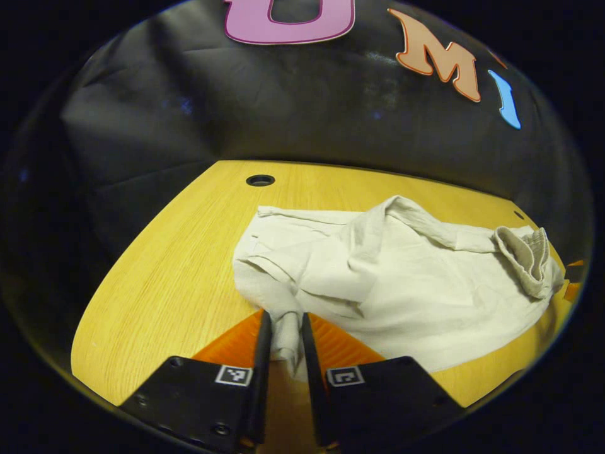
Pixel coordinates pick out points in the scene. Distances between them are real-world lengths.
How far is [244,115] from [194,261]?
1.154ft

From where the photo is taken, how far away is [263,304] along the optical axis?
0.455 feet

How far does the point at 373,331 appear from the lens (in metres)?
0.129

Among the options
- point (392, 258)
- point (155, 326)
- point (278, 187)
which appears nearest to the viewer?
point (155, 326)

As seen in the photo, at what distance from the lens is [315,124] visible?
37.8 centimetres

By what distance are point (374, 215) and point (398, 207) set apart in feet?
0.128

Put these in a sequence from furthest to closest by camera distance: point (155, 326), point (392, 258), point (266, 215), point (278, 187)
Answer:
point (278, 187) → point (266, 215) → point (392, 258) → point (155, 326)

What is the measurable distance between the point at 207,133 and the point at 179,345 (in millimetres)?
448

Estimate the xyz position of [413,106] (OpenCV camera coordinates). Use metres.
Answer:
(0.263, -0.316, 0.332)

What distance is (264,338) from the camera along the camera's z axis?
98 millimetres

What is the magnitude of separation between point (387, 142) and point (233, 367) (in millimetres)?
507

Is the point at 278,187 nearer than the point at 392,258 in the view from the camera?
No

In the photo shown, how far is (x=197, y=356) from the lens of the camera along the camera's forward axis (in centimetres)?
7.0

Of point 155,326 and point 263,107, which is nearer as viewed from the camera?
point 155,326

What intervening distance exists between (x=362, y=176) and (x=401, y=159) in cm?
13.5

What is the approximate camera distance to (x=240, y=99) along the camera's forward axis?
323 millimetres

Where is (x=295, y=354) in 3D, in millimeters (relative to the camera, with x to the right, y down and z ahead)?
(-3, 91, 104)

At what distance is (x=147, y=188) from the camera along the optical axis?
400 mm

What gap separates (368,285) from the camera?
0.161 meters

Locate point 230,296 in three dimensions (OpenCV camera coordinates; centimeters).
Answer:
(-6.3, 6.9, 15.9)

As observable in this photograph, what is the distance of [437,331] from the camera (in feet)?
0.392

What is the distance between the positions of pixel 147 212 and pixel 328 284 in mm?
539

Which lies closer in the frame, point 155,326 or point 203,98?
point 155,326
